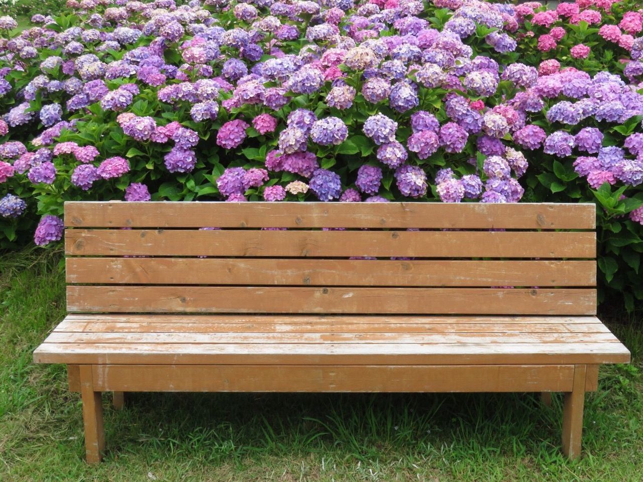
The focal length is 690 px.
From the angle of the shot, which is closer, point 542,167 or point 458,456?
point 458,456

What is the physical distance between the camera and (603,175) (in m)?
3.08

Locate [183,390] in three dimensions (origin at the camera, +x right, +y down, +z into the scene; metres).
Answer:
(-0.48, 0.53, 2.43)

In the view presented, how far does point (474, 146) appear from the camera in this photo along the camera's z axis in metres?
3.25

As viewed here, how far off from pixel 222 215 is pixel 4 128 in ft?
6.82

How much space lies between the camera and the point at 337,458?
8.49ft

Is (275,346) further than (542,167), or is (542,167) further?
(542,167)

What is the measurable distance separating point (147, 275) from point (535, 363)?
1.50 meters

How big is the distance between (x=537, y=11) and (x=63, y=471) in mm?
3773

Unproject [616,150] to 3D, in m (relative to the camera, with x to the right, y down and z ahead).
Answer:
(1.35, -0.41, 3.15)

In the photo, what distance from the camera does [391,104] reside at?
120 inches

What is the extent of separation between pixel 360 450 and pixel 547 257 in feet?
3.45

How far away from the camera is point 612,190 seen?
3.14m

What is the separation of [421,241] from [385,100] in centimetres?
72

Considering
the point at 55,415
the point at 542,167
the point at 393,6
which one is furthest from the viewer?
the point at 393,6

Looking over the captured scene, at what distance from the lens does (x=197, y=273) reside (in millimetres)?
2740

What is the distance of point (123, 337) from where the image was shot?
2.52m

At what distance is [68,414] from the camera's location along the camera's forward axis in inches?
114

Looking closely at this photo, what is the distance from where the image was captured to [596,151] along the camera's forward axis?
3.21 m

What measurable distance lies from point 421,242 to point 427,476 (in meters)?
0.88

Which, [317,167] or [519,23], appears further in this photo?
[519,23]

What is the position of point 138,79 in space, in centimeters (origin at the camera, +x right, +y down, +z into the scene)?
(-99, -88, 374)

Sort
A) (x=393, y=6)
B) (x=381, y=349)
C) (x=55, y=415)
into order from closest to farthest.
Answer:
(x=381, y=349)
(x=55, y=415)
(x=393, y=6)
